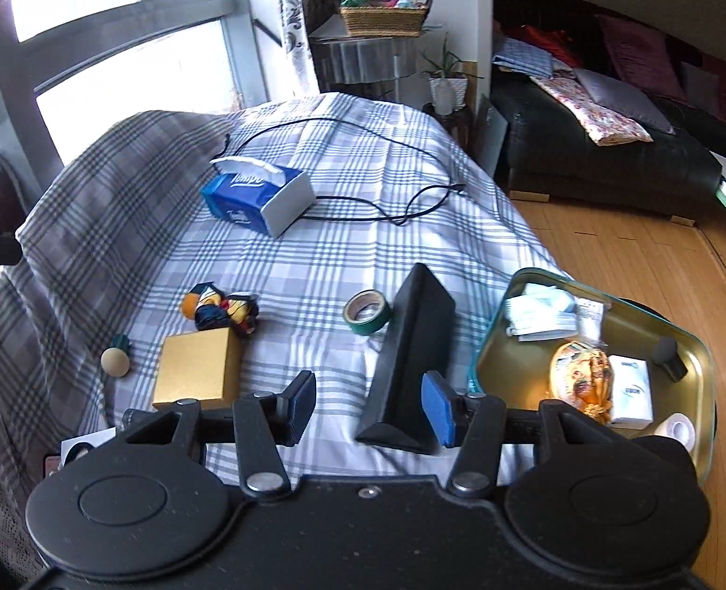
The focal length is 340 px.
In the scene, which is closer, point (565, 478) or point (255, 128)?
point (565, 478)

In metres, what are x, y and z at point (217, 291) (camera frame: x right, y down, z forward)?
(-0.161, -0.005, 0.366)

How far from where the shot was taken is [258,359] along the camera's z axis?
35.2cm

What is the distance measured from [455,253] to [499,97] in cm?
97.1

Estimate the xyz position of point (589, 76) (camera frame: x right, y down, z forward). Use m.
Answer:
(0.905, -0.885, 0.979)

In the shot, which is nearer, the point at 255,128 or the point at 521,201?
the point at 255,128

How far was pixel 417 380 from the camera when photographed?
0.268m

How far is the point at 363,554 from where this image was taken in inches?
1.60

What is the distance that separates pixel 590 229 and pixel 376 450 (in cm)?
113.4

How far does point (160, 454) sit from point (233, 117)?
3.012 feet

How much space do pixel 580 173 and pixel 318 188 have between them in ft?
3.059

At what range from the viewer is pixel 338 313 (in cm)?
38.3

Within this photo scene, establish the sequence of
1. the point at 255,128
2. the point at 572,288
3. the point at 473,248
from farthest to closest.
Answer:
the point at 255,128 > the point at 473,248 > the point at 572,288

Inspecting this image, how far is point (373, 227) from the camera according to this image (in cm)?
47.1

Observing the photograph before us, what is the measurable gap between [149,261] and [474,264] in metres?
0.469

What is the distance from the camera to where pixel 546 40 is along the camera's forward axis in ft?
3.322

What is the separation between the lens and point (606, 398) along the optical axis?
0.877 feet

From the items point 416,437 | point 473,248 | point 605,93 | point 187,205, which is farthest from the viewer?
point 605,93

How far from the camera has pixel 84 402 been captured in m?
0.310

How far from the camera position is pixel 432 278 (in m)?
0.332

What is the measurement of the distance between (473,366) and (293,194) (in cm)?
33.7

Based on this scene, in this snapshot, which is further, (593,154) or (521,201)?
(521,201)

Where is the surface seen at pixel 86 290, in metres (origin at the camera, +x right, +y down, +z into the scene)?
(-0.363, -0.006, 0.354)
